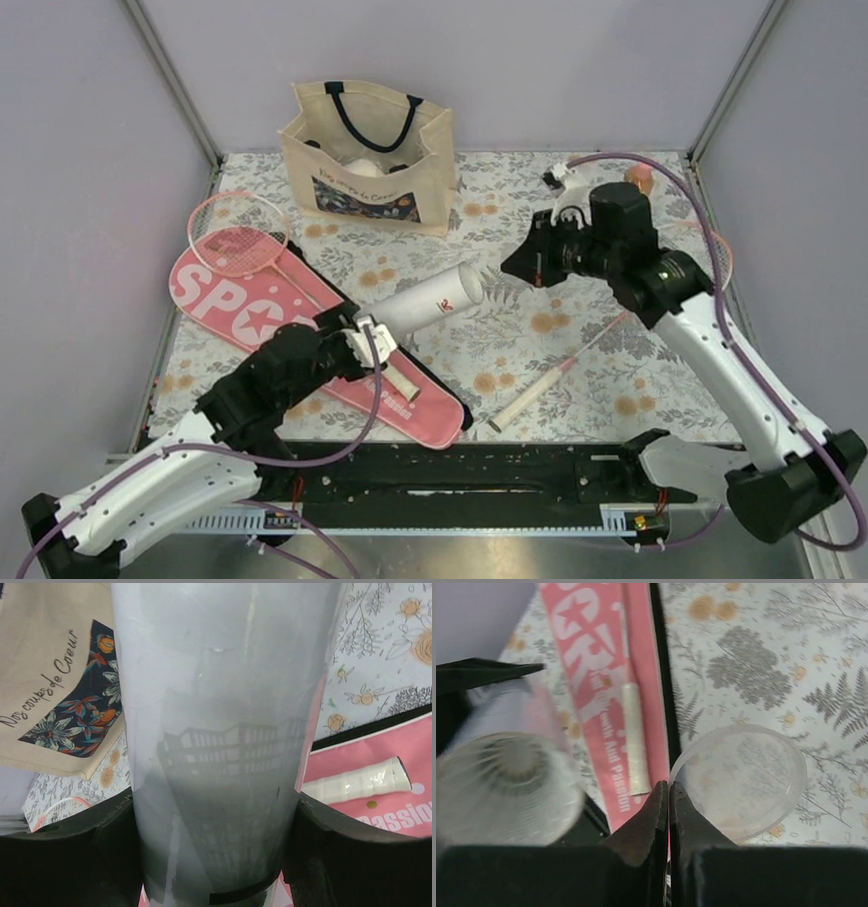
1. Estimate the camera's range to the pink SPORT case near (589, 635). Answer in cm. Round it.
Roughly 55 centimeters.
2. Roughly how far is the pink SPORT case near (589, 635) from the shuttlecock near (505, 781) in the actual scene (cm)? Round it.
Roughly 42 centimeters.
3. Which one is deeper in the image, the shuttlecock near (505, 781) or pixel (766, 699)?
Pixel (766, 699).
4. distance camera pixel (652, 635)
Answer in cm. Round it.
Roughly 49 centimeters.
